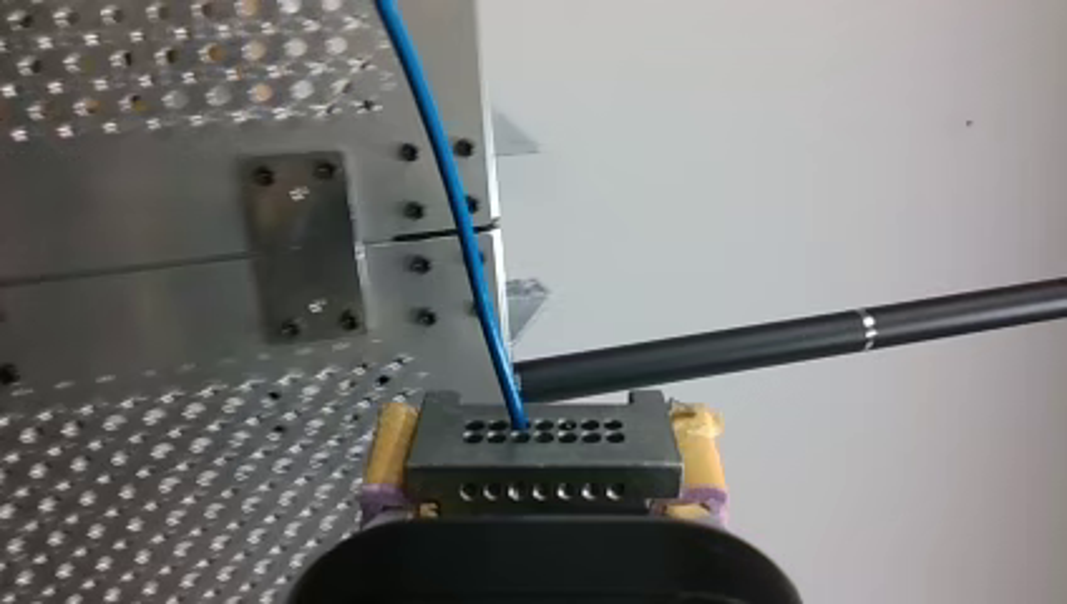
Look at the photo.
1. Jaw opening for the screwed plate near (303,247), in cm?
around 5.3 cm
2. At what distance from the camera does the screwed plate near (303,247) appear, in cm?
around 39.8 cm
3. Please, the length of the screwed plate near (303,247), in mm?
around 97 mm
